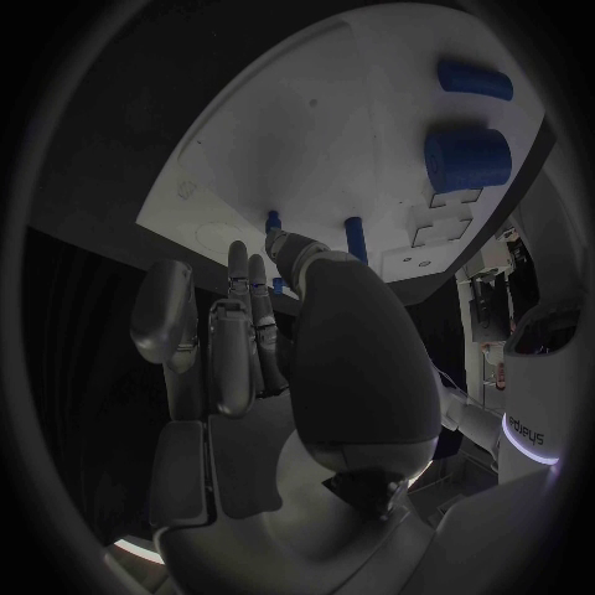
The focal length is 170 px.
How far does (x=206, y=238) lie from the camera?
6.93 inches

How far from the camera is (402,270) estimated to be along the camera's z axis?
0.903 ft

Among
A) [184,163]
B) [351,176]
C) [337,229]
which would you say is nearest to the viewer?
[184,163]

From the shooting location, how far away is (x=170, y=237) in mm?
161

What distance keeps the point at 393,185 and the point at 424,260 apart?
0.180 metres

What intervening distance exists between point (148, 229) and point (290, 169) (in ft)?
0.557

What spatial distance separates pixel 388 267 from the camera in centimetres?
26.0

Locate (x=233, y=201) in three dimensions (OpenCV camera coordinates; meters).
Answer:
(-0.045, -0.059, 0.115)

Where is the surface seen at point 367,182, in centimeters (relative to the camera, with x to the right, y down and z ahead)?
(5.4, -6.7, 10.4)

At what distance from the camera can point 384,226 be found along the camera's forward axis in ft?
0.555

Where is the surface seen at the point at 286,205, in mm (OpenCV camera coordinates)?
(-5, -58, 123)

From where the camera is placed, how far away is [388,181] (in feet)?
0.375

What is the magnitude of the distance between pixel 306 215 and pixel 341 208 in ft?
0.097

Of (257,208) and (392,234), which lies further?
(392,234)

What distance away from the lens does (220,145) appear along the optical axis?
74 mm

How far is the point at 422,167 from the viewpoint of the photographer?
0.095 meters

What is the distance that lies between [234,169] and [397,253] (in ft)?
0.742

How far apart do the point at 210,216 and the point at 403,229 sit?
0.218 m

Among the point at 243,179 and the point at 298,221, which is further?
the point at 298,221

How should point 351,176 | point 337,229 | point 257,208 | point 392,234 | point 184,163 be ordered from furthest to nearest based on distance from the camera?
point 392,234 > point 337,229 > point 257,208 > point 351,176 > point 184,163

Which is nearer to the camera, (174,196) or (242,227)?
(174,196)

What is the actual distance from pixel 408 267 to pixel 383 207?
0.548 feet

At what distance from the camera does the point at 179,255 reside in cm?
20.2
